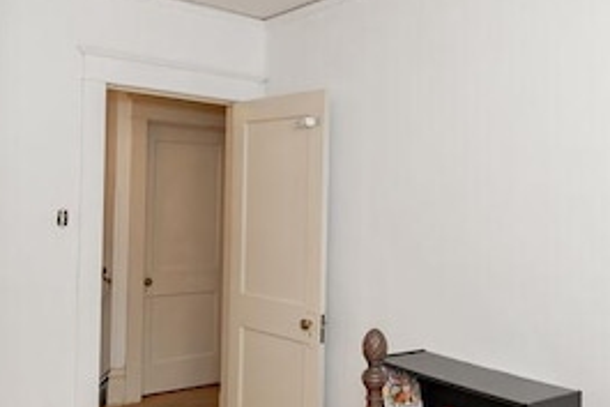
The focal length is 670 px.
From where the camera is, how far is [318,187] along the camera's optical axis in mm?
3543

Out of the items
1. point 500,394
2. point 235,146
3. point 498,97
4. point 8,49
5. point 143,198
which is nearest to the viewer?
point 500,394

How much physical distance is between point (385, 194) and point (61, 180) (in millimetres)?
1681

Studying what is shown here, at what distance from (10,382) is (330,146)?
205cm

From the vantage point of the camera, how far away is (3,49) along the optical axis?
11.2ft

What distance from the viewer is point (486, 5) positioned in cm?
292

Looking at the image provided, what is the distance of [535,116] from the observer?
2681mm

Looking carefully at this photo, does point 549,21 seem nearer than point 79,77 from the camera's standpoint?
Yes

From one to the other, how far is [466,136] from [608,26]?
2.43 ft

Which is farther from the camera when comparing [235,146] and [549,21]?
[235,146]

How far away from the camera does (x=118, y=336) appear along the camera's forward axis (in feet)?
17.1

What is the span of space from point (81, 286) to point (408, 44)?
2.09 m

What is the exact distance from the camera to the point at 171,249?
5.66m

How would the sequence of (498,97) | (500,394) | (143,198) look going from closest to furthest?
(500,394) < (498,97) < (143,198)

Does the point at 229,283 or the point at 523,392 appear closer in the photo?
the point at 523,392

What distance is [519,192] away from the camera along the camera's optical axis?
272 centimetres

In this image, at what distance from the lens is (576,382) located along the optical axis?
244 cm

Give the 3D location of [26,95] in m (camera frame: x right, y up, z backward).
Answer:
(-1.39, 0.53, -3.47)

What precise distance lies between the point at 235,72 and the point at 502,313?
2279 mm

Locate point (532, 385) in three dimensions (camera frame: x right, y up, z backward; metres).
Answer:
(0.88, -0.70, -2.52)

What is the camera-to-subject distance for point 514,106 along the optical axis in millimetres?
2769

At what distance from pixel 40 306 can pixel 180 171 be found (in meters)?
2.41

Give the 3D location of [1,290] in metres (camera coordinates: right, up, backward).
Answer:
(-1.50, -0.44, -3.35)
